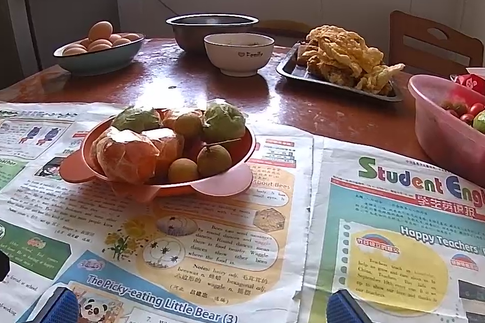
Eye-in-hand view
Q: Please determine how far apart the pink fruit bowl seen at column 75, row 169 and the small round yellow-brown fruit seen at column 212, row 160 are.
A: A straight line from the pink fruit bowl seen at column 75, row 169 to the small round yellow-brown fruit seen at column 212, row 160 would be 11.3 centimeters long.
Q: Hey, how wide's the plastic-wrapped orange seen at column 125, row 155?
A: To grasp the plastic-wrapped orange seen at column 125, row 155, the gripper must open about 4.5 centimeters.
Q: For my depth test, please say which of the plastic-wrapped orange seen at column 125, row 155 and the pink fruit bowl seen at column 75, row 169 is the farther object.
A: From the camera's viewpoint, the farther of the plastic-wrapped orange seen at column 125, row 155 and the pink fruit bowl seen at column 75, row 169 is the pink fruit bowl.
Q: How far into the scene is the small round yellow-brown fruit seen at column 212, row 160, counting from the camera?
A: From the viewpoint of this photo, the small round yellow-brown fruit seen at column 212, row 160 is 22.6 centimeters away.
